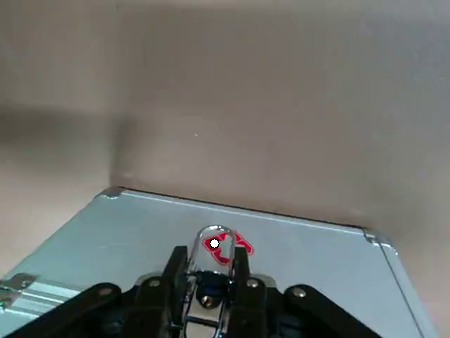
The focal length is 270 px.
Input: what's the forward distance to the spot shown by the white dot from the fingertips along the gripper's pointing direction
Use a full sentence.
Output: Looking down the gripper's axis, the fingertips are behind the spot shown by the white dot by 2.3 cm.
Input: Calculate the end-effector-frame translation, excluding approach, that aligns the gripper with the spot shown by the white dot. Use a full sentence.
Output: Lining up the fingers on the spot shown by the white dot means moving them 0.0 cm right and 0.2 cm up.
